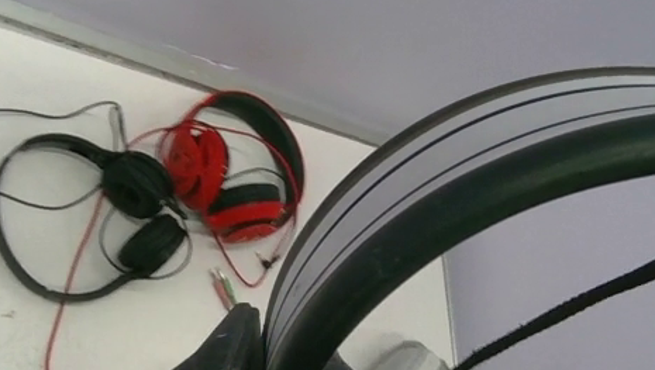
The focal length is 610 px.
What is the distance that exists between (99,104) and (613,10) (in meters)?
0.576

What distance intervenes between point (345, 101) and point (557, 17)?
0.937 ft

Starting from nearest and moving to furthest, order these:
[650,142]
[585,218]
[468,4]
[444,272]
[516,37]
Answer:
[650,142]
[468,4]
[516,37]
[585,218]
[444,272]

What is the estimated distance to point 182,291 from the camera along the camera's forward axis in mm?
644

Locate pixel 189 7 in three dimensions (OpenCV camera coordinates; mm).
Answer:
(-145, -184, 652)

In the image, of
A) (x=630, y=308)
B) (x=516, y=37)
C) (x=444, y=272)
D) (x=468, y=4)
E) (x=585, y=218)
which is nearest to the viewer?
(x=468, y=4)

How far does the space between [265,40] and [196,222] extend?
0.224 m

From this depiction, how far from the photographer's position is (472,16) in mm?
705

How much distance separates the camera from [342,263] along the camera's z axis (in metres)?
0.085

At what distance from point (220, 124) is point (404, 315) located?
0.385m

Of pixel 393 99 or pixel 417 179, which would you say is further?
pixel 393 99

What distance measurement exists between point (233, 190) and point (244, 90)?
0.194 meters

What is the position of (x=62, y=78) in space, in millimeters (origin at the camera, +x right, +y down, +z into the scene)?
(-271, -109, 624)

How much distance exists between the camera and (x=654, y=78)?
0.096m

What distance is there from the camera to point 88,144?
586 mm

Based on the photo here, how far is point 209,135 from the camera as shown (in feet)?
2.078

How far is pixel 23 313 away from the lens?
524mm

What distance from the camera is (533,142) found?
0.269 feet

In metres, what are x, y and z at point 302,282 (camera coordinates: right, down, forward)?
(-0.004, 0.016, 0.099)

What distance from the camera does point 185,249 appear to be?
0.662 metres

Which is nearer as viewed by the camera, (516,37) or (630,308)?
(516,37)

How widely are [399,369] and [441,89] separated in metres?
0.382
